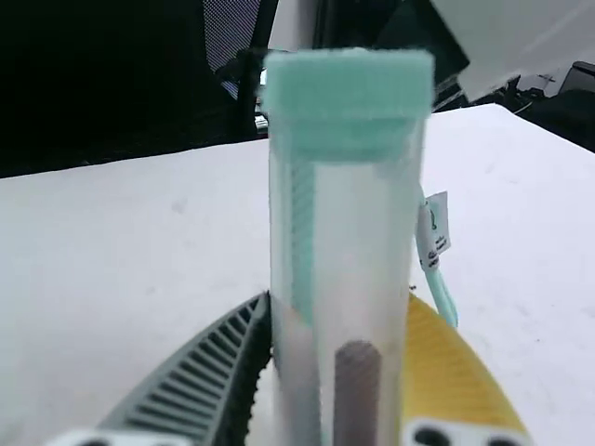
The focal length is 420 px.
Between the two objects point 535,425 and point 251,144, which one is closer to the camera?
point 535,425

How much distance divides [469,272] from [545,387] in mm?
106

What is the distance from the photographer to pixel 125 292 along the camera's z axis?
1.067 ft

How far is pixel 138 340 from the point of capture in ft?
0.955

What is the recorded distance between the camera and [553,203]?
443 mm

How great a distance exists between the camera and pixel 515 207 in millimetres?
434

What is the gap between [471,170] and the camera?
490 mm

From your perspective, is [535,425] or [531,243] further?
[531,243]

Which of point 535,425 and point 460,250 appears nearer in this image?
point 535,425

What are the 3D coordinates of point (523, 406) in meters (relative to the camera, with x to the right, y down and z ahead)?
(0.142, 0.116, 0.263)

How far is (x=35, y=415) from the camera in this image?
247 mm

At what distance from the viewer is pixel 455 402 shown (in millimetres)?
79

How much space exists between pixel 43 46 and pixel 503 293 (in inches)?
22.20

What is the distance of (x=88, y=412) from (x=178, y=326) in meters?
0.074

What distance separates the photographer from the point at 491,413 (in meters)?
0.076

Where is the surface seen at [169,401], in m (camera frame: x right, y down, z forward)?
(-0.025, 0.036, 0.083)

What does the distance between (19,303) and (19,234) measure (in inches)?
3.41
